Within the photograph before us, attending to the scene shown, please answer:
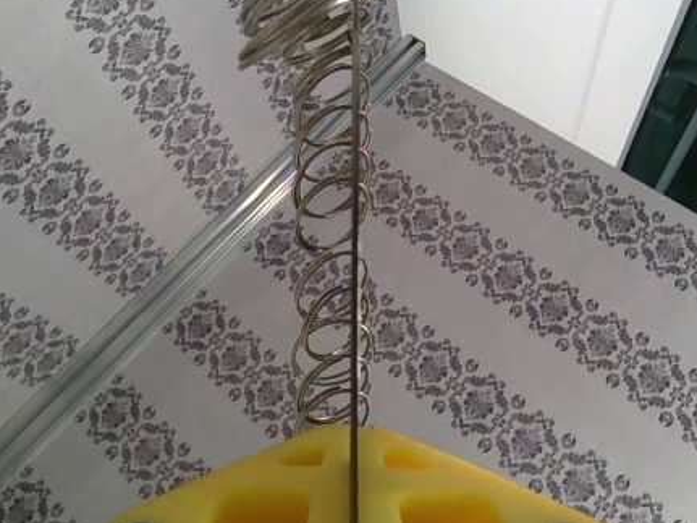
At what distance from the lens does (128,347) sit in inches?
29.18

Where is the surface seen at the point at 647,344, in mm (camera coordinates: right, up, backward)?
(313, -86, -666)

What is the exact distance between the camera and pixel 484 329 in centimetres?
69.8

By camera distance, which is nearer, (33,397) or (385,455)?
(385,455)

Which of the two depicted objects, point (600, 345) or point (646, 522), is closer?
point (646, 522)

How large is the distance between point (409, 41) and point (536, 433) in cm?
51.7

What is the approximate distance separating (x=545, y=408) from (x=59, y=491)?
1.723ft

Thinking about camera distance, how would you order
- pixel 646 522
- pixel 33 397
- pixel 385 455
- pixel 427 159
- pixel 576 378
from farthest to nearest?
pixel 427 159 → pixel 33 397 → pixel 576 378 → pixel 646 522 → pixel 385 455

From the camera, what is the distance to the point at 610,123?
2.215 m

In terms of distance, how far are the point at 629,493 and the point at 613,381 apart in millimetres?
107

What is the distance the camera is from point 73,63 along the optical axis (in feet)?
1.653

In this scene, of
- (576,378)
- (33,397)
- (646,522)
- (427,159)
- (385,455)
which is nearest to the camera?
(385,455)

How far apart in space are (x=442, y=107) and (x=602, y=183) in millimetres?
222

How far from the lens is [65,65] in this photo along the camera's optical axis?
1.636 feet

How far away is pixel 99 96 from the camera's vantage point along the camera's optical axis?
0.543 m

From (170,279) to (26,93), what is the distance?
0.307 m

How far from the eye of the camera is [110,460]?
702 mm

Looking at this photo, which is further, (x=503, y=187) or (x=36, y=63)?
(x=503, y=187)

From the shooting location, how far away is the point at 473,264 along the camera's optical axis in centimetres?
73.0

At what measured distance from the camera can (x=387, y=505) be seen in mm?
70

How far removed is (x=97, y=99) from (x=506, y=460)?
20.26 inches

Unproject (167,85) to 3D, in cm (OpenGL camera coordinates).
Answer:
(-17.1, 16.7, -59.3)

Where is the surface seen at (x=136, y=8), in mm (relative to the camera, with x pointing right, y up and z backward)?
(-176, 210, -517)
